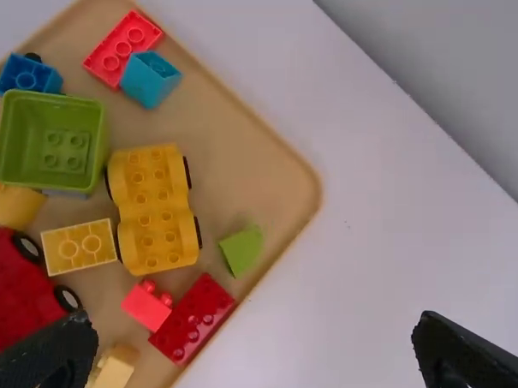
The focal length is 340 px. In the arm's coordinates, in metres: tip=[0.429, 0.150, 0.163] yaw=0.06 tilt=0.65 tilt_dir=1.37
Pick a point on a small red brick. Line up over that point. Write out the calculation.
Small red brick: pixel (148, 304)
Where the gripper would land: (211, 289)
Error right in the picture ≈ -0.046 m
Error up in the picture ≈ -0.009 m
Picture right, in the arm's axes = (cos(yaw), sin(yaw)) = (cos(0.06), sin(0.06)) = (0.998, 0.060)
Picture up, in the arm's axes = (-sin(yaw), cos(yaw)) = (-0.060, 0.998)
Move = error right × picture right + error up × picture up = -0.046 × (0.998, 0.060) + (-0.009) × (-0.060, 0.998) = (-0.045, -0.012) m
Target = tip + move = (0.429, 0.150) + (-0.045, -0.012) = (0.384, 0.138) m
Distance to move = √((-0.045)² + (-0.012)²) = 0.047 m
Lined up to begin with (within 0.02 m)? 0.047 ≥ 0.02, so no
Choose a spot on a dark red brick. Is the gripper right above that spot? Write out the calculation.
Dark red brick: pixel (193, 319)
Where the gripper would land: (211, 289)
Error right in the picture ≈ -0.013 m
Error up in the picture ≈ -0.022 m
Picture right, in the arm's axes = (cos(yaw), sin(yaw)) = (cos(0.06), sin(0.06)) = (0.998, 0.060)
Picture up, in the arm's axes = (-sin(yaw), cos(yaw)) = (-0.060, 0.998)
Move = error right × picture right + error up × picture up = -0.013 × (0.998, 0.060) + (-0.022) × (-0.060, 0.998) = (-0.012, -0.023) m
Target = tip + move = (0.429, 0.150) + (-0.012, -0.023) = (0.417, 0.127) m
Distance to move = √((-0.012)² + (-0.023)²) = 0.026 m
Lined up (within 0.02 m)? 0.026 ≥ 0.02, so no
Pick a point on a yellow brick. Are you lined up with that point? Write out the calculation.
Yellow brick: pixel (79, 247)
Where the gripper would land: (211, 289)
Error right in the picture ≈ -0.096 m
Error up in the picture ≈ 0.031 m
Picture right, in the arm's axes = (cos(yaw), sin(yaw)) = (cos(0.06), sin(0.06)) = (0.998, 0.060)
Picture up, in the arm's axes = (-sin(yaw), cos(yaw)) = (-0.060, 0.998)
Move = error right × picture right + error up × picture up = -0.096 × (0.998, 0.060) + 0.031 × (-0.060, 0.998) = (-0.098, 0.025) m
Target = tip + move = (0.429, 0.150) + (-0.098, 0.025) = (0.331, 0.175) m
Distance to move = √((-0.098)² + 0.025²) = 0.101 m
Lined up (within 0.02 m)? 0.101 ≥ 0.02, so no
